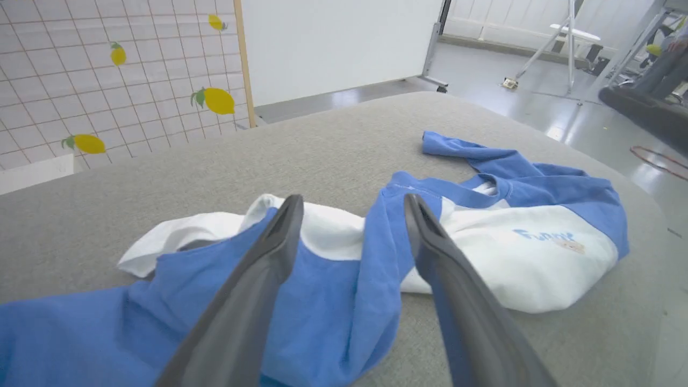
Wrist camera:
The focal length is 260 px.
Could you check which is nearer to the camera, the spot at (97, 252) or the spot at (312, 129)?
The spot at (97, 252).
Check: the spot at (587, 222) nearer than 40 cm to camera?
Yes.
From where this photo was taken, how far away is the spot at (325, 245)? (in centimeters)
19.8 cm.
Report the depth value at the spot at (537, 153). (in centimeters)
41.1 cm.
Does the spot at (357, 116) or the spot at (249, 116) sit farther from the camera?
The spot at (249, 116).
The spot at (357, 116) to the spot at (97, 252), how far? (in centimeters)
35.5 cm.
